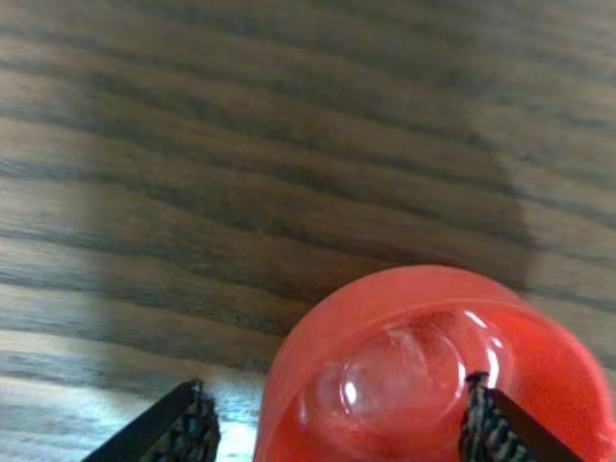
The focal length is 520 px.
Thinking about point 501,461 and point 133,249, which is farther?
point 133,249

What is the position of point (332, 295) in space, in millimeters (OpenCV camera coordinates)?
(5, 14, 109)

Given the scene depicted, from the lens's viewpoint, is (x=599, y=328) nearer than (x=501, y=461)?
No

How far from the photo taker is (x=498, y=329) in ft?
0.343

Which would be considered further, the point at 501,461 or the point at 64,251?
the point at 64,251

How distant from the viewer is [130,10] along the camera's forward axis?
10.4 cm

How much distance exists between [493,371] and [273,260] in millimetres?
52

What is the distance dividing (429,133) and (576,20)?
41 mm

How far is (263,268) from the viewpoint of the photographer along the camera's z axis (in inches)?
4.44

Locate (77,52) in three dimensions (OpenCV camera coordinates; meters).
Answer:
(-0.045, -0.035, 0.104)

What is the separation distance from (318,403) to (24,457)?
65 millimetres

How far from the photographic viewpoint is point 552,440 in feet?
0.234

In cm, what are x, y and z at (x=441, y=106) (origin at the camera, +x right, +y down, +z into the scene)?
(2.9, -2.7, 11.0)

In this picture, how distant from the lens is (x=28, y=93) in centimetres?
10.5

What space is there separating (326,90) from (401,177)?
24 millimetres

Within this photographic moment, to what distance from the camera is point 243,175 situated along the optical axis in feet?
0.360

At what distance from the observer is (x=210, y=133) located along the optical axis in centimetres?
10.8

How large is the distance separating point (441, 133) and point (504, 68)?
20mm

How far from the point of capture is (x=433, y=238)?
0.114 m

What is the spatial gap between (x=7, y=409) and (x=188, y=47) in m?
0.085

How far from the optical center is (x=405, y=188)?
0.112 m
